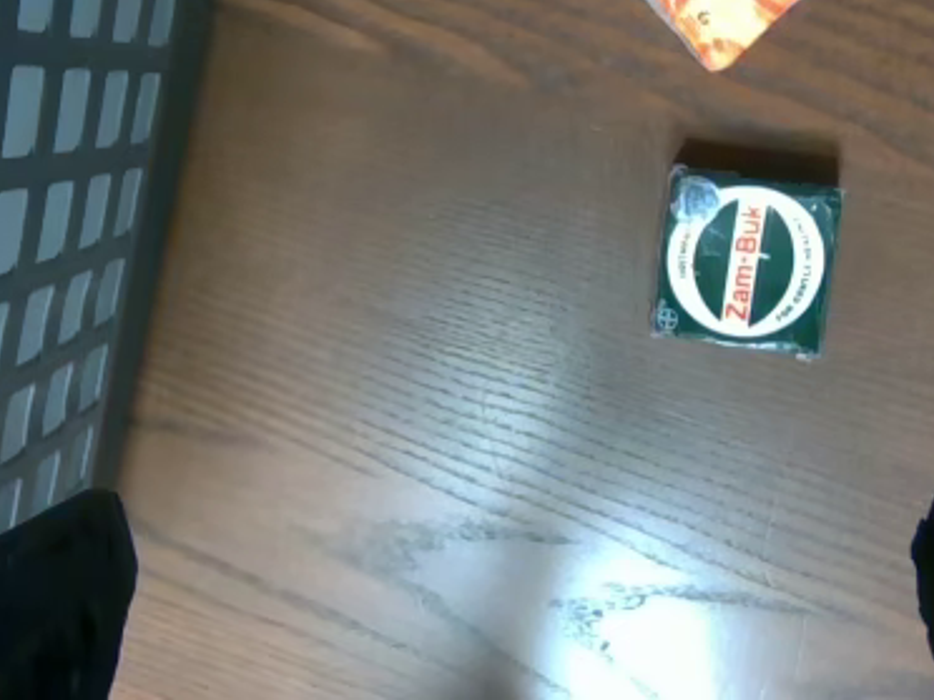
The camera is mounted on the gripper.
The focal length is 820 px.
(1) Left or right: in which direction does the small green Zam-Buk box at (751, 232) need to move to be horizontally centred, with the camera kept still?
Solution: left
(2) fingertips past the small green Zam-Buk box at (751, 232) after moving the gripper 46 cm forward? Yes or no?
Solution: yes
